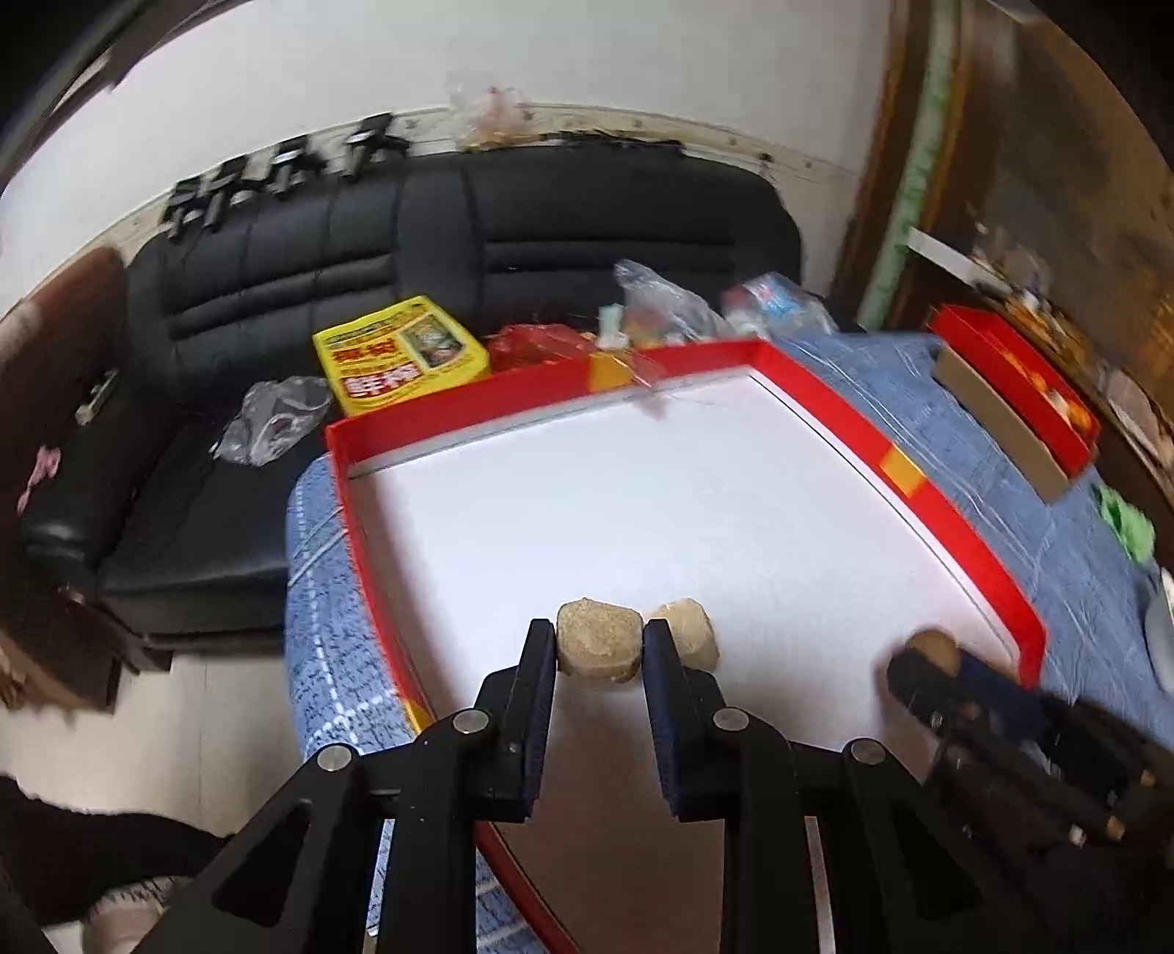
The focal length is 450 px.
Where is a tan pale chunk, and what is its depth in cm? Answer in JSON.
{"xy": [596, 634], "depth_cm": 11.7}
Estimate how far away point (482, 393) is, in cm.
18.7
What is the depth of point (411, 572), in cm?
15.2
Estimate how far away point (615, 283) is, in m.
0.916
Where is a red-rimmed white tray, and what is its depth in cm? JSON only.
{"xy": [739, 488], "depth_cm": 20.7}
